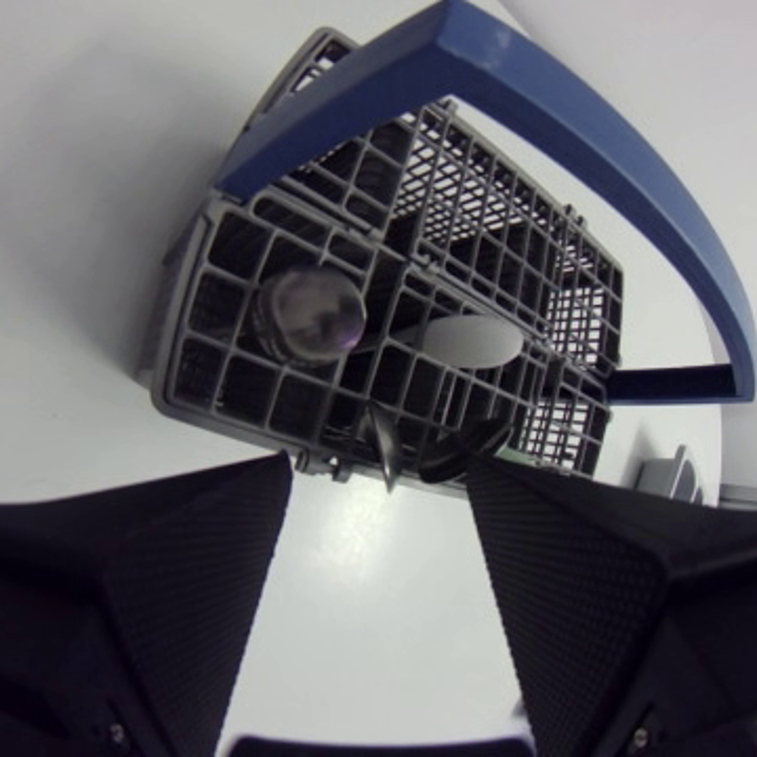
Work out how long the spoon at pixel 472,341 is. In mm, please.

Approx. 43 mm

In this picture, how far from the camera is the spoon at pixel 472,341? In mm, please.

Approx. 153 mm

